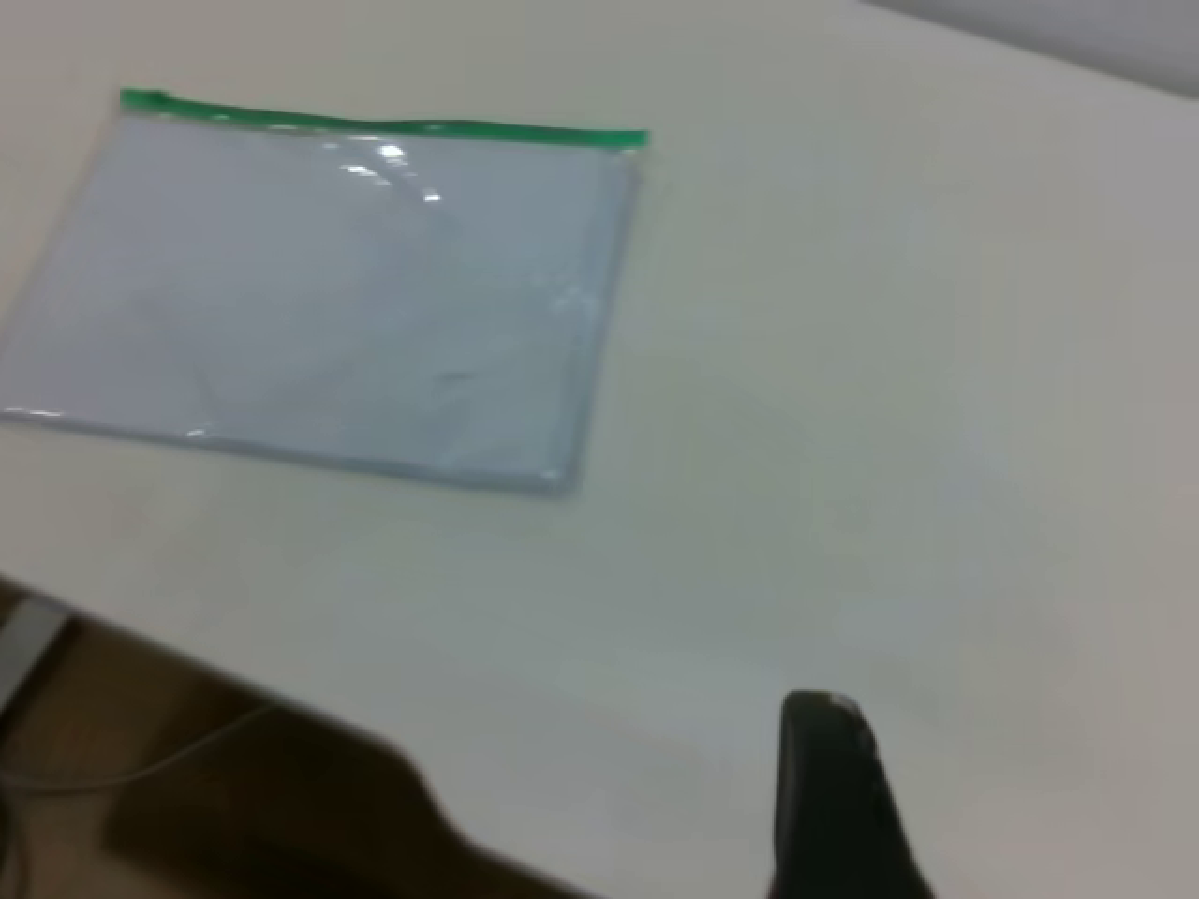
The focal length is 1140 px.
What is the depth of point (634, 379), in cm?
59.7
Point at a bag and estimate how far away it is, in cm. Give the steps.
Location: (340, 281)
Edges: (52, 237), (607, 317)
Span in pixels = √((607 - 52)² + (317 - 237)²) = 561 px
Actual span ≈ 30.8 cm
Distance from the camera = focal length · actual span / span in pixels = 1140 · 30.8 / 561 = 62.6 cm
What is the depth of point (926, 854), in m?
0.49
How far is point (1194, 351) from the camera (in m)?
0.61
